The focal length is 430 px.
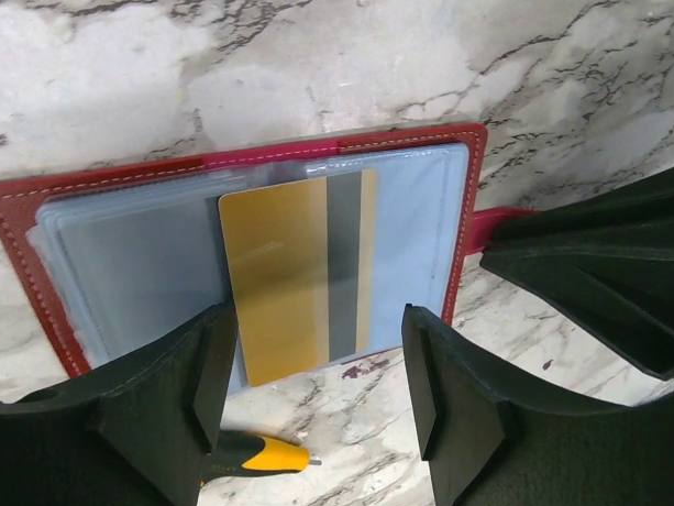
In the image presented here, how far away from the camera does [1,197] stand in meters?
0.116

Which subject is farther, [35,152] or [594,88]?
[594,88]

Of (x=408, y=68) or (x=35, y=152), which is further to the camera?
(x=408, y=68)

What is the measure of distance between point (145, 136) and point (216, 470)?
0.145 meters

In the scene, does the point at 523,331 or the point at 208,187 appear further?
the point at 523,331

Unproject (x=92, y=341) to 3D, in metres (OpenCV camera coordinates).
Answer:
(-0.079, 0.029, 0.139)

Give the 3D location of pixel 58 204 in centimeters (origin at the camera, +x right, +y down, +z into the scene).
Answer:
(-7.7, -1.3, 11.8)

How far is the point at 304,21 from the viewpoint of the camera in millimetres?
123

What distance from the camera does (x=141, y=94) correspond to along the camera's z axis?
11.7 cm

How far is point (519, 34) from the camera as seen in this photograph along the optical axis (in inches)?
5.93

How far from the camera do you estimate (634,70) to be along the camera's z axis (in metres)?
0.179

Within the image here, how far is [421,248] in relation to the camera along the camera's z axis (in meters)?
0.172

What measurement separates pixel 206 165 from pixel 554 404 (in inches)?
4.38

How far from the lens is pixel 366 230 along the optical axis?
0.158 m

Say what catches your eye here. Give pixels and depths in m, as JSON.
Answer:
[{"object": "open red folding card holder", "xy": [125, 267], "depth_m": 0.130}, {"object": "marble counter", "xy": [312, 58], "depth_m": 0.129}, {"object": "thin tan-gold plastic credit card", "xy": [296, 277], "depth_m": 0.155}]

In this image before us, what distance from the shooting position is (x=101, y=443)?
6.4 centimetres

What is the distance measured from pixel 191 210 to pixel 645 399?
448mm

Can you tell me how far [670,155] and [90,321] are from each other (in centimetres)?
27.1
